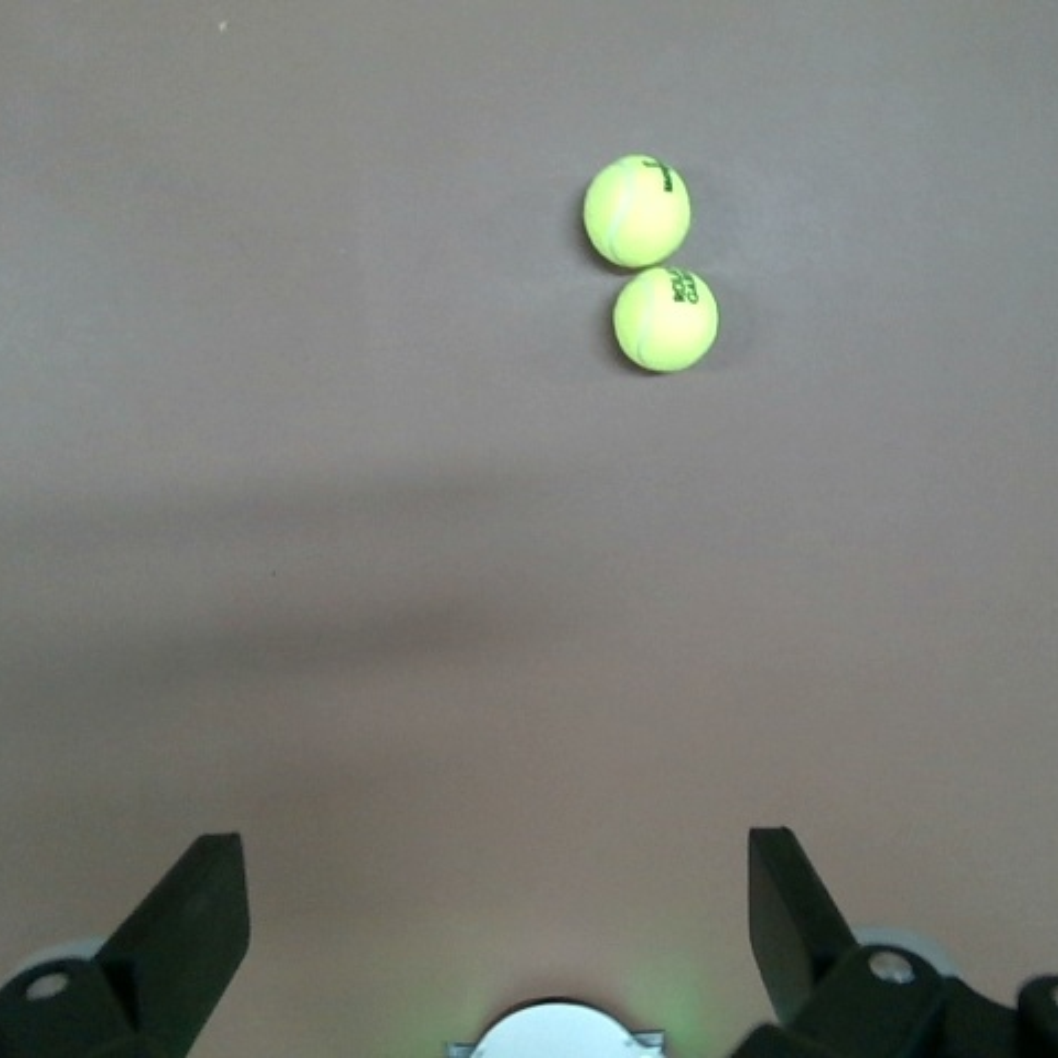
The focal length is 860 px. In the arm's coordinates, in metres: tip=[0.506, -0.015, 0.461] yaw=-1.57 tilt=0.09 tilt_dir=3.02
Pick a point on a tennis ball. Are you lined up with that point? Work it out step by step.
Tennis ball: at (633, 203)
Going straight down, the gripper lands at: (539, 481)
Error right in the picture ≈ 0.062 m
Error up in the picture ≈ 0.180 m
Picture right, in the arm's axes = (cos(yaw), sin(yaw)) = (cos(-1.57), sin(-1.57)) = (0.001, -1.000)
Picture up, in the arm's axes = (-sin(yaw), cos(yaw)) = (1.000, 0.001)
Move = error right × picture right + error up × picture up = 0.062 × (0.001, -1.000) + 0.180 × (1.000, 0.001) = (0.180, -0.062) m
Goal = tip + move = (0.506, -0.015) + (0.180, -0.062) = (0.686, -0.077) m
Distance to move = √(0.180² + (-0.062)²) = 0.190 m
Lined up (within 0.02 m)? 0.190 ≥ 0.02, so no
